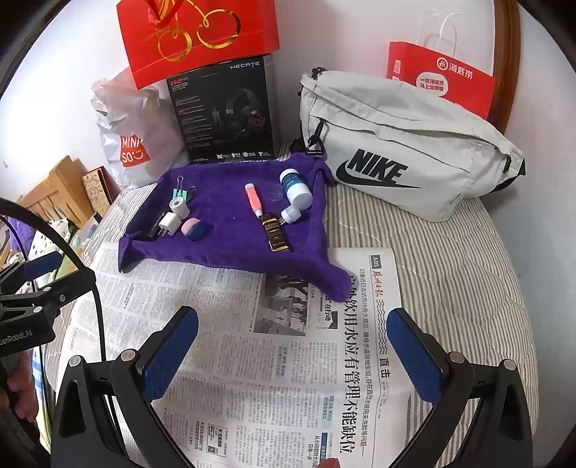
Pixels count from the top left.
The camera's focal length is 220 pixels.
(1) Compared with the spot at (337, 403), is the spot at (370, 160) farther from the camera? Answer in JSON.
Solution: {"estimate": true}
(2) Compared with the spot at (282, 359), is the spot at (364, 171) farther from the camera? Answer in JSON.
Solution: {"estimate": true}
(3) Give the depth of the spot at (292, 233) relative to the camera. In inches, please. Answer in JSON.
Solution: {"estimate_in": 12.7}
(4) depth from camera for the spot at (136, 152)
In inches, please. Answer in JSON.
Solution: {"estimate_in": 14.1}
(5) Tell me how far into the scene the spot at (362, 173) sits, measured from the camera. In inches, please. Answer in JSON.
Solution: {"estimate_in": 13.1}
